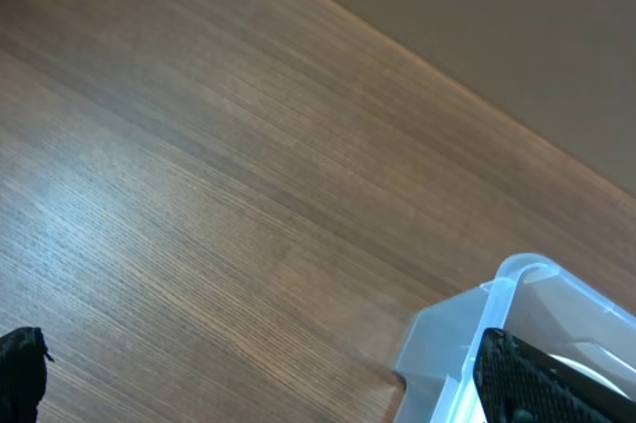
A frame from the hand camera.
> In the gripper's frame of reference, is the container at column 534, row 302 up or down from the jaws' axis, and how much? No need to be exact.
130 mm down
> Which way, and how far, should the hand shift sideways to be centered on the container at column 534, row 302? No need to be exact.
185 mm to the right
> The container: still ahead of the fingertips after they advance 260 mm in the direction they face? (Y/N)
N
